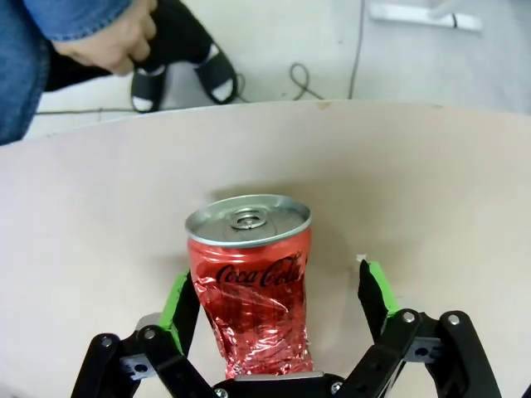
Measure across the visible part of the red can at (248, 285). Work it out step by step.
Actual size ≈ 4.1 cm
Edges: (196, 289), (303, 282)
Size in pixels = sqrt((303 - 196)^2 + (289 - 282)^2) = 107 px
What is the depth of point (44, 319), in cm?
17.7
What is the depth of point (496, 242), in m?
0.145
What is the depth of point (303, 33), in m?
0.795
